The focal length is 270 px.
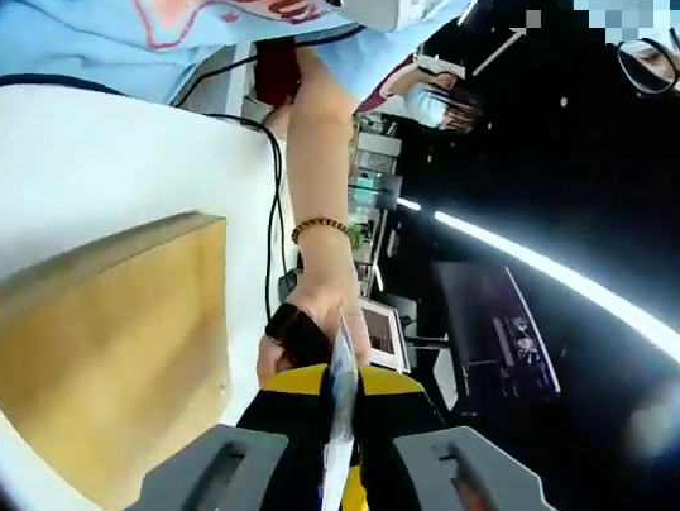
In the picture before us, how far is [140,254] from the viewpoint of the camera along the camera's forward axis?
0.112 m

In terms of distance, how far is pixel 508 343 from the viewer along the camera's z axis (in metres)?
0.684

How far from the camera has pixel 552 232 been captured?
1959 millimetres

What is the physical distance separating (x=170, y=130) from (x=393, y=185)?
4.241 m

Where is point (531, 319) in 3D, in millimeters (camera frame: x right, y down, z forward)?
(674, 234, 748)

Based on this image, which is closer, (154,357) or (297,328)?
(154,357)

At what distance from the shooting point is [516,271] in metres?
2.541

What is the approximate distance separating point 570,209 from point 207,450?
2.730 metres

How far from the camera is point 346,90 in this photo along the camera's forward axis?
0.913ft

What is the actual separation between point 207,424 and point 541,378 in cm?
84.0

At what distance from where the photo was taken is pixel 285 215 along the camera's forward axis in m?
0.515

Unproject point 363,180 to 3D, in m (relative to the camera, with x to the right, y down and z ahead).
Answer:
(0.379, -1.223, 4.220)

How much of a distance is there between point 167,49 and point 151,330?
0.188 metres

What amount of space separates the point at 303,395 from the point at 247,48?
46.2 centimetres

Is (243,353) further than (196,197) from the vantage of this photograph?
Yes

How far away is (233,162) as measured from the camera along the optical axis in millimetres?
259

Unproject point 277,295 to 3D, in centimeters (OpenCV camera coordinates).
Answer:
(-14.3, 9.1, 59.5)

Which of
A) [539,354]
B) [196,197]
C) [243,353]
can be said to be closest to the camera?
[196,197]

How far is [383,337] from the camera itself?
0.779 metres

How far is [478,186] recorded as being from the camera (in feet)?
11.409

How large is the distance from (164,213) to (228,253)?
0.131 meters

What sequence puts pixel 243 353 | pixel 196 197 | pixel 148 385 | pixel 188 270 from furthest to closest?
1. pixel 243 353
2. pixel 196 197
3. pixel 188 270
4. pixel 148 385
